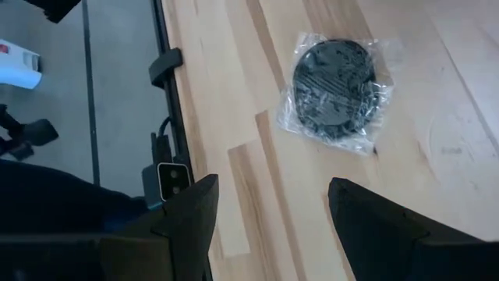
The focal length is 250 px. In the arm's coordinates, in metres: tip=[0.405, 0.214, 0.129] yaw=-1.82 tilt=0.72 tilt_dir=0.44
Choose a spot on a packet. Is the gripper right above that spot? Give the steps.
Packet: at (335, 98)
Where the gripper would land: (335, 185)
Gap right in the picture ≈ 0.006 m
Gap up in the picture ≈ 0.079 m
Picture right, in the arm's axes = (cos(yaw), sin(yaw)) = (cos(-1.82), sin(-1.82)) = (-0.247, -0.969)
Picture up, in the arm's axes = (-sin(yaw), cos(yaw)) = (0.969, -0.247)
Move = gap right × picture right + gap up × picture up = 0.006 × (-0.247, -0.969) + 0.079 × (0.969, -0.247) = (0.075, -0.025) m
Target = tip + move = (0.405, 0.214) + (0.075, -0.025) = (0.480, 0.189) m
Distance to move = √(0.075² + (-0.025)²) = 0.079 m
Lined up (within 0.02 m)? 0.079 ≥ 0.02, so no
